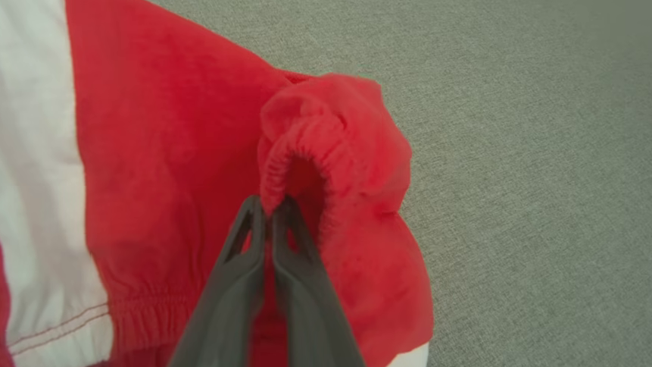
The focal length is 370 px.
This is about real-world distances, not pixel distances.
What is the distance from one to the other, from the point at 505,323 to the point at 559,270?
5.1 cm

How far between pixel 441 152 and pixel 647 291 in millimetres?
145

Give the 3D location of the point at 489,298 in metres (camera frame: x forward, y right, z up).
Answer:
(0.192, 0.081, -0.057)

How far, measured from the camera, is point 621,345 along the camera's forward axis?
0.673 feet

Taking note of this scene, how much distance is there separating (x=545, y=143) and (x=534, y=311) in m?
0.113

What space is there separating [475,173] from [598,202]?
0.089 m

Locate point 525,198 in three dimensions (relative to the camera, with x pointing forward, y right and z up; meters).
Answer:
(0.228, 0.116, -0.009)

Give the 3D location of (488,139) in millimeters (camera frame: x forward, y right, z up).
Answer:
(240, 99, 27)

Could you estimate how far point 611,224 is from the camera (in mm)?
241

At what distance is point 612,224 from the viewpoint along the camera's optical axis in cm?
24.1

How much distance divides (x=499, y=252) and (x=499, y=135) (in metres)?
0.079

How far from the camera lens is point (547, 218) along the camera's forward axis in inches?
8.94

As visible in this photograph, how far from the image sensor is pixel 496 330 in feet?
0.610

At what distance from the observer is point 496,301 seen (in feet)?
0.632

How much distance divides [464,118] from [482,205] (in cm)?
5.9

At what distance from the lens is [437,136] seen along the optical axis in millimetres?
228

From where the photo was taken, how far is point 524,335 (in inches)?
7.48

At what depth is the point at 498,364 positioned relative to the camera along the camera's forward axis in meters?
0.179

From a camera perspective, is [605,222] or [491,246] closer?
[491,246]
